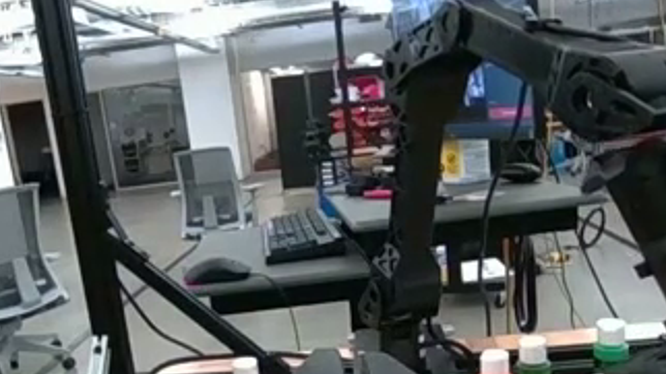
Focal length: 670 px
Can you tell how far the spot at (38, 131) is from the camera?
487.0 centimetres
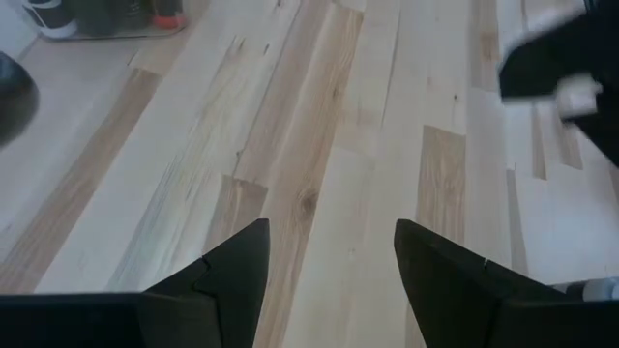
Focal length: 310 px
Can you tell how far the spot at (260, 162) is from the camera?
27.9 centimetres
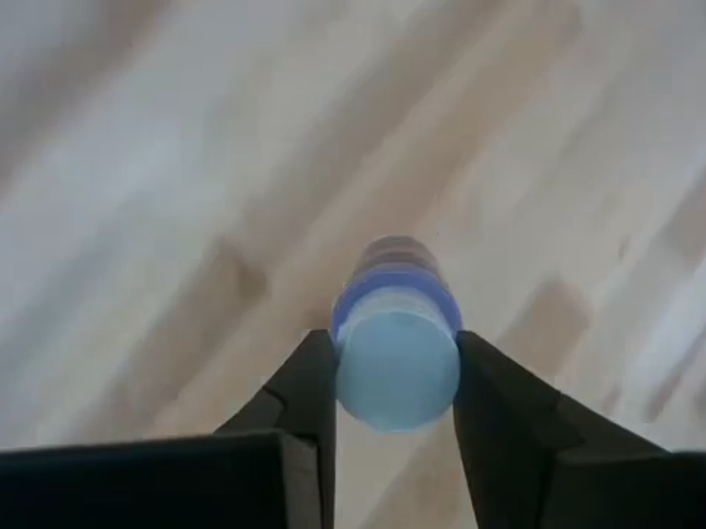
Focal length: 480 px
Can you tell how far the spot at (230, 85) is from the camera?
26.0 centimetres
